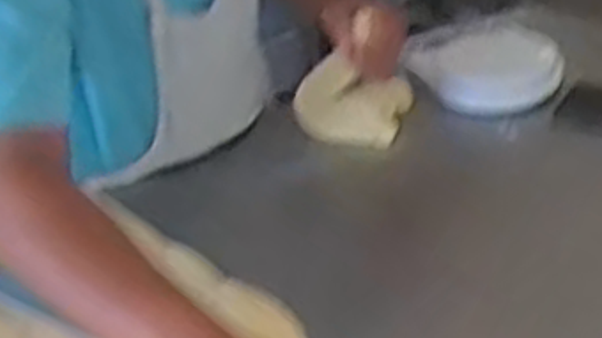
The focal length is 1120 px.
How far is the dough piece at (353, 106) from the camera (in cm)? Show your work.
Endpoints: (296, 89), (400, 127)
True size ≈ 11.9 cm
Size in pixels = √((400 - 296)² + (127 - 89)²) = 111 px
Distance from the camera = focal length · true size / size in pixels = 1120 · 11.9 / 111 = 120.1 cm
